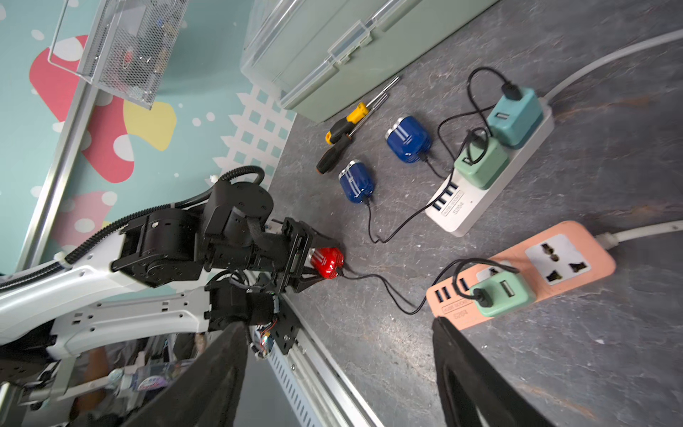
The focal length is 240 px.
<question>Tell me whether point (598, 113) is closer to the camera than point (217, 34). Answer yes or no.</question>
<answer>Yes.</answer>
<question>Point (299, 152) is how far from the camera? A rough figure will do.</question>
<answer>About 64 centimetres.</answer>
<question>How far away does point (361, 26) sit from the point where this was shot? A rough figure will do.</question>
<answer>About 36 centimetres.</answer>
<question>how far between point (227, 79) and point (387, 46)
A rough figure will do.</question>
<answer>About 46 centimetres.</answer>
